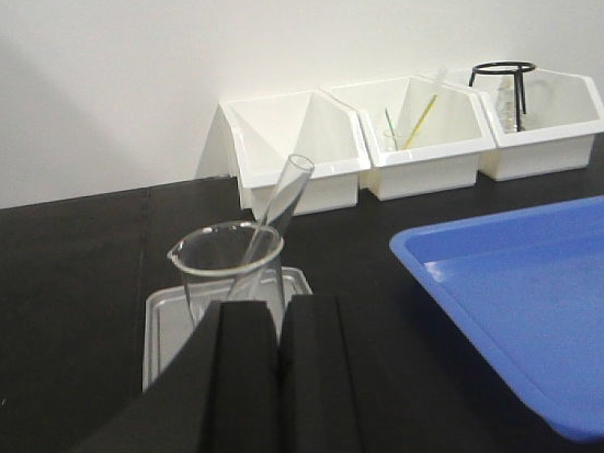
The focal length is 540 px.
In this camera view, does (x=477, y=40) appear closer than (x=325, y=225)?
No

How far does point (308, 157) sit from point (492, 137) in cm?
26.7

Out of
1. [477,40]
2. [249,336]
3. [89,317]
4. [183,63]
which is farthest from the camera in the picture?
[477,40]

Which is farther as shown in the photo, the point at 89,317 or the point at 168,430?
the point at 89,317

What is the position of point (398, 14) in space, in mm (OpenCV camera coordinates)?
(145, -320, 815)

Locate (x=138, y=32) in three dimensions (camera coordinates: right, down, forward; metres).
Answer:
(-0.227, -0.271, 0.737)

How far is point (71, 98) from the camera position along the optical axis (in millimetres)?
749

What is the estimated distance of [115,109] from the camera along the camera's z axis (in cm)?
76.9

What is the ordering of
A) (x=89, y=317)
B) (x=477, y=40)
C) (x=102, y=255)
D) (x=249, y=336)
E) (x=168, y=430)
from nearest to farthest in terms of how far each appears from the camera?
1. (x=168, y=430)
2. (x=249, y=336)
3. (x=89, y=317)
4. (x=102, y=255)
5. (x=477, y=40)

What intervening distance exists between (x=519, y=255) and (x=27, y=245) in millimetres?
557

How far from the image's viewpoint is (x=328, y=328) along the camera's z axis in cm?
10.3

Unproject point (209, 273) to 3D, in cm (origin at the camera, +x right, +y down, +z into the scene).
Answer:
(-5.8, 3.0, 34.4)

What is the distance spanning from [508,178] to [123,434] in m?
0.72

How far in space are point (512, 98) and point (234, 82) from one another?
1.284 feet

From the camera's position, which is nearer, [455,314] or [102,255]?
[455,314]

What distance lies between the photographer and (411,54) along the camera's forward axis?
84.5 centimetres

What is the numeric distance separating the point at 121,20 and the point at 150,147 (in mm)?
183

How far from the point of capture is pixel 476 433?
1.128 feet

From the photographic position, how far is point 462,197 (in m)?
0.68

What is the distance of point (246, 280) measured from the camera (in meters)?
0.35

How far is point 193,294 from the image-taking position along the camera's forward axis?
36.2 centimetres

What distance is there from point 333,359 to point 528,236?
0.50m

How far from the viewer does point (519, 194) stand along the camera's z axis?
67.6 centimetres
